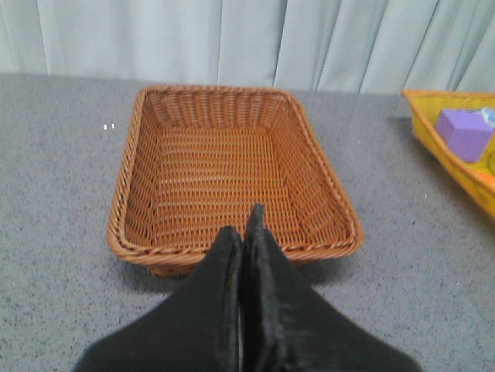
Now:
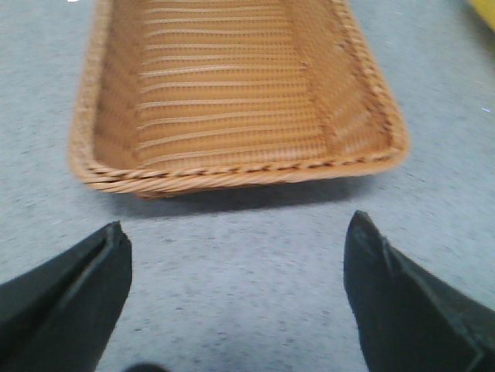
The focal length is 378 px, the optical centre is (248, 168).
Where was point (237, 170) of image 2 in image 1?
hidden
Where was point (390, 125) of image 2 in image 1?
[348, 222]
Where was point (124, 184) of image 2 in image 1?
[147, 257]
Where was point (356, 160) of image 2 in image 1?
[322, 247]
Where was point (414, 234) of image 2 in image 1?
[376, 313]
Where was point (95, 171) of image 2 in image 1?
[126, 247]
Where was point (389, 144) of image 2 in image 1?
[347, 236]
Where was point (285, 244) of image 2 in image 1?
hidden
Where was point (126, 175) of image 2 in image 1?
[149, 251]
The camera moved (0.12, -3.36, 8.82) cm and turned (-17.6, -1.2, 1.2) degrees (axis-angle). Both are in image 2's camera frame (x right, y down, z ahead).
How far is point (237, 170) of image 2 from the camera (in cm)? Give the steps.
Same point in image 1: hidden, so can't triangulate
Estimated depth ≈ 25.2 cm
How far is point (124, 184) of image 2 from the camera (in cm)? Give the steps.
Same point in image 1: (147, 257)
Lens distortion: small
Without the rotation = (147, 257) rotated by (17.6, 1.2, -1.2) degrees = (158, 141)
Disparity in y = 141 - 184 = -43 px
Pixels from centre = 141 - 168 = -27 px
Depth = (focal length × move down - pixels from centre × move ahead) / disparity = (378 × (-3.36) - (-27) × 8.82) / (-43) = (-1270.08 - (-238.14)) / (-43) = -1031.94 / (-43) = 24.0 cm
